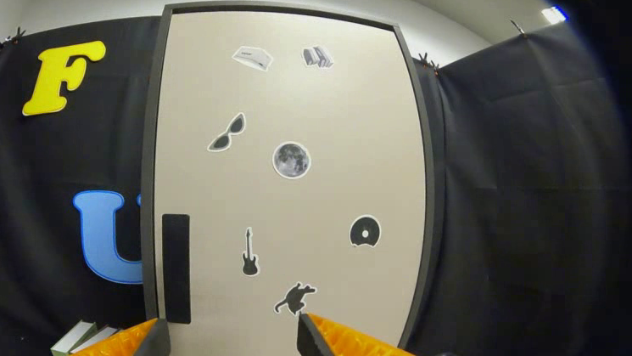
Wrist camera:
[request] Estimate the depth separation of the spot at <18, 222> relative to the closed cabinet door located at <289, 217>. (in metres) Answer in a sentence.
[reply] I'd say 0.127 m.
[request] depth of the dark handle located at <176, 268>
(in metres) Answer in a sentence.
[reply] The dark handle located at <176, 268> sits about 0.256 m away.
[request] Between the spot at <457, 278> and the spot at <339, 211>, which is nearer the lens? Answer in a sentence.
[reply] The spot at <339, 211> is the nearer one.
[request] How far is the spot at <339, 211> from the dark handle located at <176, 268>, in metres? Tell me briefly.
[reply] About 0.196 m, straight-line.
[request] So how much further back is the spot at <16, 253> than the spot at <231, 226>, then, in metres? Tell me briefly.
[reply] Looks like 0.126 m.
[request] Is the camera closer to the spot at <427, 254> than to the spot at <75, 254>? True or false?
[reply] True
